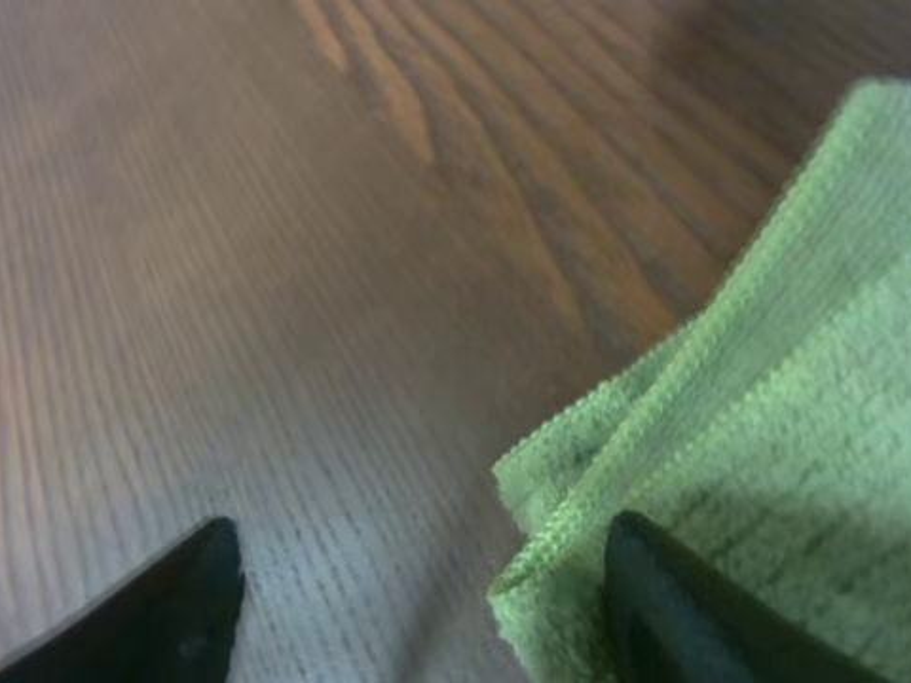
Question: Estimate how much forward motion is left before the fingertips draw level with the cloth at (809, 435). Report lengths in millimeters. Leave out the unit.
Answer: 19

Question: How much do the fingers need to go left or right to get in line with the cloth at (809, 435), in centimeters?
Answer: right by 6.9

